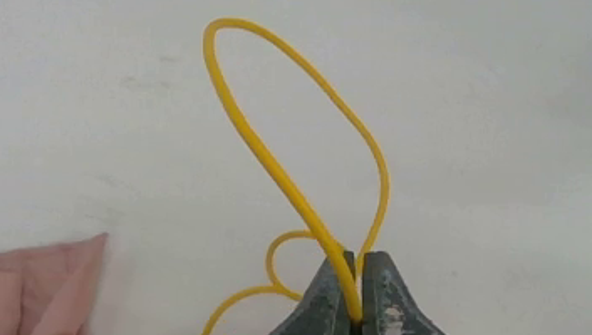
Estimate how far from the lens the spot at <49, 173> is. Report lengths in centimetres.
45.7 centimetres

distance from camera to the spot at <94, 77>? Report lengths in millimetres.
485 millimetres

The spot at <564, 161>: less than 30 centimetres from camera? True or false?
false

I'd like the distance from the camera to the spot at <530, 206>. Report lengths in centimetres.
40.7 centimetres

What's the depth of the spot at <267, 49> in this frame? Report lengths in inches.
18.8 inches

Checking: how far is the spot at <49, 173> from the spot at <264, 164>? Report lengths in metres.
0.141 metres

